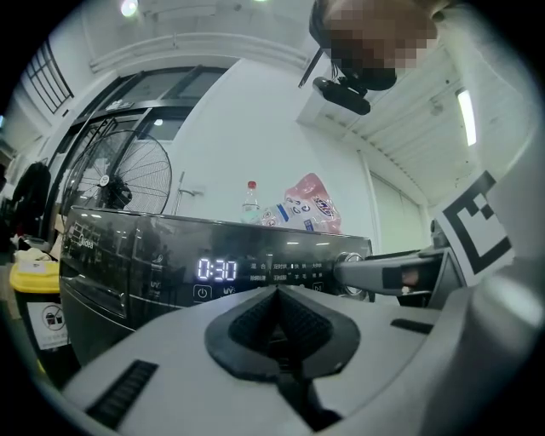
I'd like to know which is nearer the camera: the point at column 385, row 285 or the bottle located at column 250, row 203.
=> The nearer one is the point at column 385, row 285.
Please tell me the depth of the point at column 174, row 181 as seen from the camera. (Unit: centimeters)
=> The camera is 76.3 centimeters from the point at column 174, row 181.
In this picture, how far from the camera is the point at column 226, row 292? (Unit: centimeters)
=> It's about 11.2 centimeters away.
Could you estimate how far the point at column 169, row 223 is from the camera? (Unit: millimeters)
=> It's about 111 millimeters away.
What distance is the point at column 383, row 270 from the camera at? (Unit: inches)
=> 3.5 inches or so.
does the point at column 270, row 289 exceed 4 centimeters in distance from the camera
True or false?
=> True
